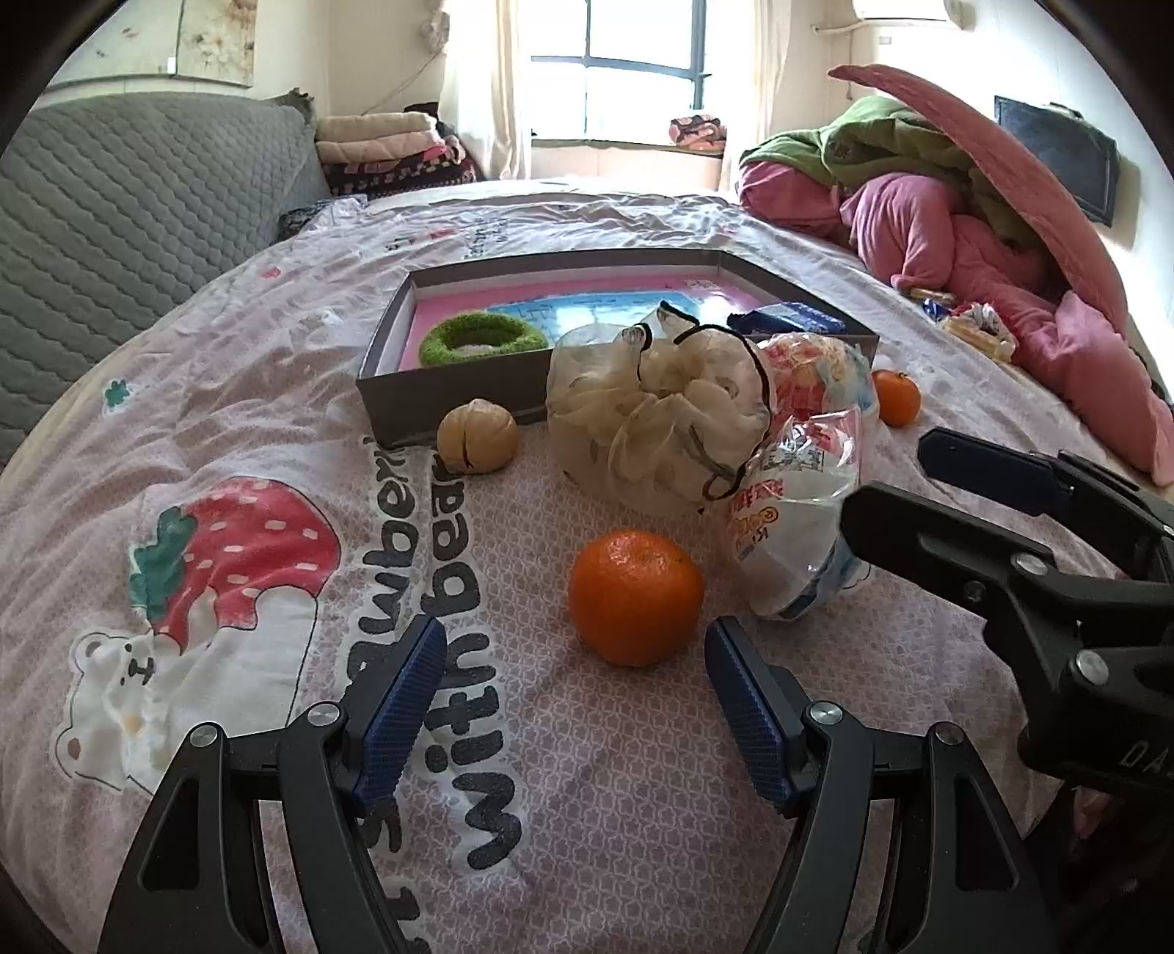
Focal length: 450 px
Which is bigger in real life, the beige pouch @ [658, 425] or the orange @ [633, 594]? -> beige pouch
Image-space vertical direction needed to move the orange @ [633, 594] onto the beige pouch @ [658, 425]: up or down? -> up
